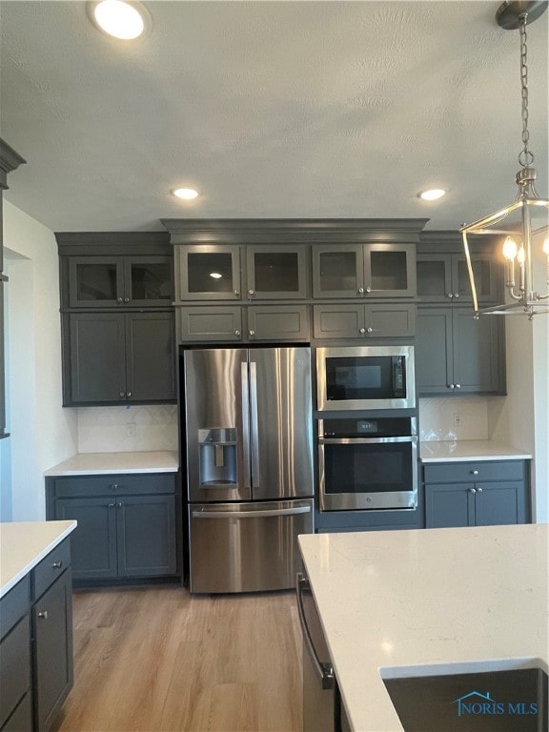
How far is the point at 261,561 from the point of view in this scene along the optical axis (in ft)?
9.23

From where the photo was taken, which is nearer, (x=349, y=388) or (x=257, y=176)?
(x=257, y=176)

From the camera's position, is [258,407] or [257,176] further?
[258,407]

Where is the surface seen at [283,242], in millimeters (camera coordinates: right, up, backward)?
(65, 882, -2936)

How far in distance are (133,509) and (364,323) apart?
2.10m

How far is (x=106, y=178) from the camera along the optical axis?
7.09ft

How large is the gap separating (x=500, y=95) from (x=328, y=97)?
65 centimetres

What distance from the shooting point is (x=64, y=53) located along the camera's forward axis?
130 cm

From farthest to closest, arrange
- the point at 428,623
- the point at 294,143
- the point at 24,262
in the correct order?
the point at 24,262, the point at 294,143, the point at 428,623

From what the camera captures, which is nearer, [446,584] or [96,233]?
[446,584]

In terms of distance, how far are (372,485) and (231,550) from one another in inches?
42.4

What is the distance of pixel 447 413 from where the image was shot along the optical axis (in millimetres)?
3568

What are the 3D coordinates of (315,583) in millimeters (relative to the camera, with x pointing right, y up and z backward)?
(124, -653, -1232)

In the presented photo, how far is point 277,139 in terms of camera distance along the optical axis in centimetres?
179

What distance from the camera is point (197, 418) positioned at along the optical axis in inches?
109

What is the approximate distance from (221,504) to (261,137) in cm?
221

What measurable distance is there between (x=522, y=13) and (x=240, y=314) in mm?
2091

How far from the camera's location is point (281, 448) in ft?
9.28

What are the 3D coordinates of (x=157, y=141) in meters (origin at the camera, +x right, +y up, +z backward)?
(-0.51, 0.98, -1.79)

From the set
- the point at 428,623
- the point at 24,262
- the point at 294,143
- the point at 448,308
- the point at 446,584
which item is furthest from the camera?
the point at 448,308

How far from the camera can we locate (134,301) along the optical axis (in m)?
3.10

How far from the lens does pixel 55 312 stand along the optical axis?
3.02 meters

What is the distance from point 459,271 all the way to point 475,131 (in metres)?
1.66
